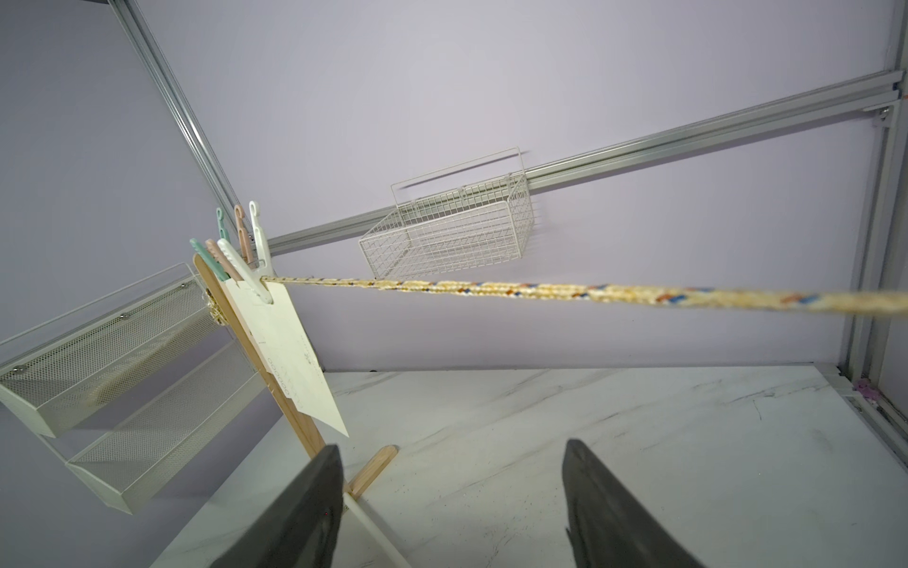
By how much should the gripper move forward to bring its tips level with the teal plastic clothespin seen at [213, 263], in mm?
268
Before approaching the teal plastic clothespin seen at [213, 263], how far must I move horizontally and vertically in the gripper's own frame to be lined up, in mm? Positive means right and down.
[-273, 61]
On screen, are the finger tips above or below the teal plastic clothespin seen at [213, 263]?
below
